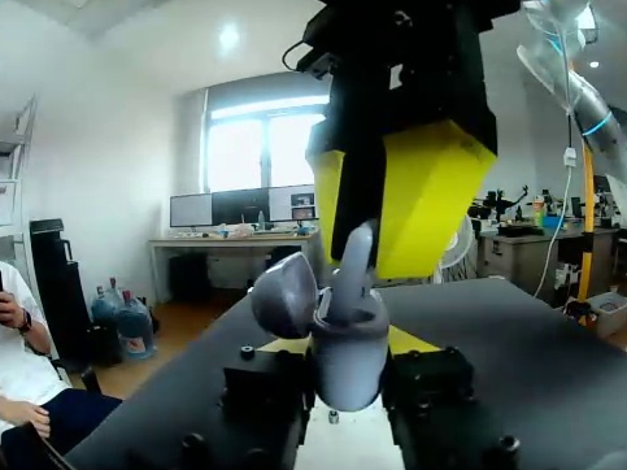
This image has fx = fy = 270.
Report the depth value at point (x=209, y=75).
257 centimeters

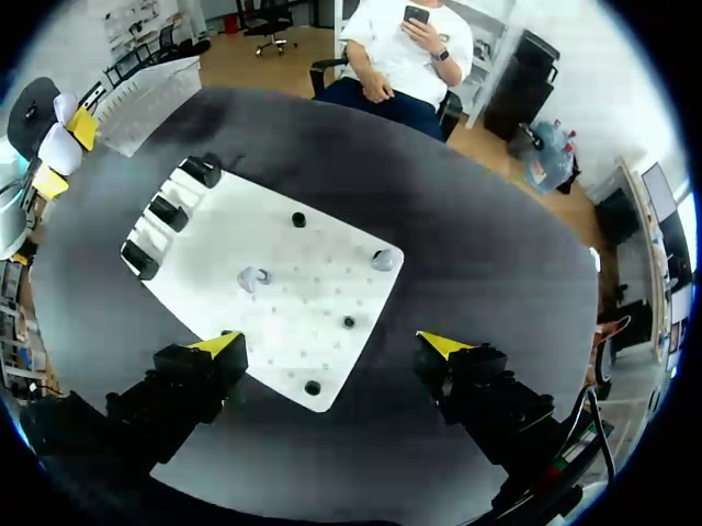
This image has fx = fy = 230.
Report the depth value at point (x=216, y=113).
29 centimeters

